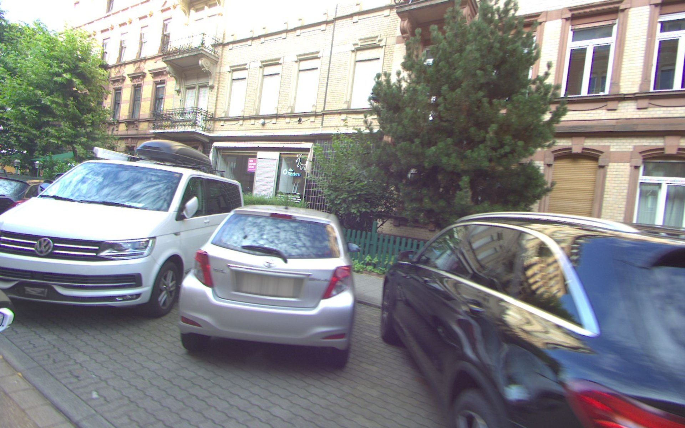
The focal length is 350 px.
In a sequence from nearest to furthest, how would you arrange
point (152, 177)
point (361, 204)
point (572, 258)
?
point (572, 258), point (152, 177), point (361, 204)

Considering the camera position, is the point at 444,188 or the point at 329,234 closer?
the point at 329,234

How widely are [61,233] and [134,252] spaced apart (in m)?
0.72

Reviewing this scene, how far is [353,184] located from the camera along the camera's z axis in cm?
929

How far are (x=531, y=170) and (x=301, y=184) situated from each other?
11005mm

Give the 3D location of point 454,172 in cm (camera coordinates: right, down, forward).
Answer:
(237, -106, 757)

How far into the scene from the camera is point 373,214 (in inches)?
396

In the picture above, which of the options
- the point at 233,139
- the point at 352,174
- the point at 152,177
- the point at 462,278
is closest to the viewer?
the point at 462,278

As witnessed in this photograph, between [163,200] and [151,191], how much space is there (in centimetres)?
145

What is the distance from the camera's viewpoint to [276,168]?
15.4 metres

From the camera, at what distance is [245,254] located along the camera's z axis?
316cm

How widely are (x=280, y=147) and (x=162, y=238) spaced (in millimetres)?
11372

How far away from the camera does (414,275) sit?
3624 millimetres

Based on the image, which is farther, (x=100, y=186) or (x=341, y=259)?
(x=100, y=186)

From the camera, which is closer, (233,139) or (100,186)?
(100,186)

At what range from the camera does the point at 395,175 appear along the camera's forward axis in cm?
892

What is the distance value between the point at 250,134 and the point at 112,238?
42.2 feet

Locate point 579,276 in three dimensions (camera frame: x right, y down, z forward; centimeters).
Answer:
(104, 22, 155)

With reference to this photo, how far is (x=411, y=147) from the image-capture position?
305 inches

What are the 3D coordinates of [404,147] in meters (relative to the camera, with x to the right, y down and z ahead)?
(1.32, -1.60, 7.66)

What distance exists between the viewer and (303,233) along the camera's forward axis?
11.5 feet

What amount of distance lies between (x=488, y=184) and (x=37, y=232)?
320 inches

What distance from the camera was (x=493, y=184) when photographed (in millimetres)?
8203
